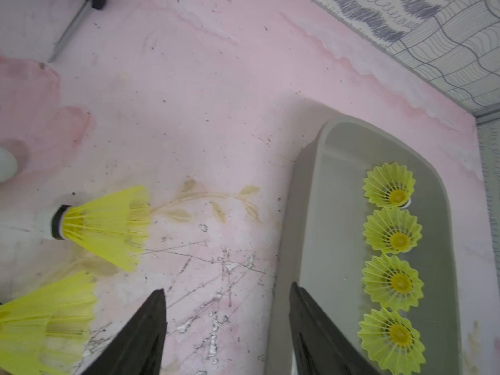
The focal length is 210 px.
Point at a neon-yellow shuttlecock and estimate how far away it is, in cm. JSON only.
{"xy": [388, 188], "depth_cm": 31.3}
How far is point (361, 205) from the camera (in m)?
0.318
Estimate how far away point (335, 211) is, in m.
0.296
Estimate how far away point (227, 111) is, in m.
0.260
